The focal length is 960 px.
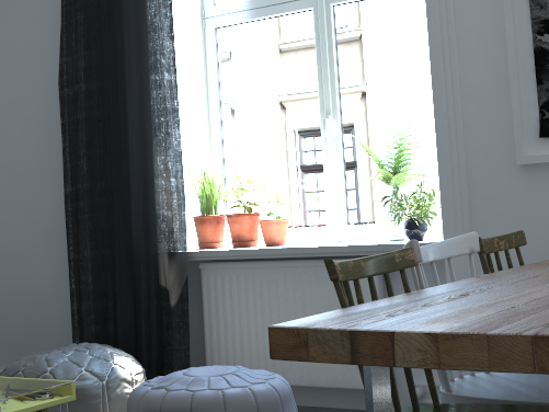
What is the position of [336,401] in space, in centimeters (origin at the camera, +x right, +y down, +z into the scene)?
(29, 92, 466)

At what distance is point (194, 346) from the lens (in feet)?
16.7

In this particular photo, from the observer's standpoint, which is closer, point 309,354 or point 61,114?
point 309,354

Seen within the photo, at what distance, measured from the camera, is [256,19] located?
5.28 metres

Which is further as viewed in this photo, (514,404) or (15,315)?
(15,315)

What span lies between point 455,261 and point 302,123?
4.38 feet

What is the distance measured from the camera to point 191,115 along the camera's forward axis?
5339mm

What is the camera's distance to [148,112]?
16.2 ft

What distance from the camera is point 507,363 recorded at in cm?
161

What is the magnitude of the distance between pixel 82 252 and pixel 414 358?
3.63 m

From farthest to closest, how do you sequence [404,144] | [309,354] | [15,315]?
1. [15,315]
2. [404,144]
3. [309,354]

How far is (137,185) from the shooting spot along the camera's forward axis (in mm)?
4933

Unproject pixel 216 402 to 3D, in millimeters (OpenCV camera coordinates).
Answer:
(-193, 647, 3242)

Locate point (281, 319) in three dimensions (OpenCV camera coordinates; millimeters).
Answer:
(30, 542, 4707)

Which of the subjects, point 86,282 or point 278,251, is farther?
point 86,282

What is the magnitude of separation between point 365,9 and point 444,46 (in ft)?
2.85

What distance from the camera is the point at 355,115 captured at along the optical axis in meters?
4.98

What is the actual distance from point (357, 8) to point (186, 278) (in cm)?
164

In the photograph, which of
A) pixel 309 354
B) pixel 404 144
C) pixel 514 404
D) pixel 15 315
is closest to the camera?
pixel 309 354

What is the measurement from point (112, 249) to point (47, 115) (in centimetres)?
97

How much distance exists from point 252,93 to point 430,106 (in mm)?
1053

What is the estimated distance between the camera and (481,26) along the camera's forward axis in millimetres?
4113

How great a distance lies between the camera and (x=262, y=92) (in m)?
5.28
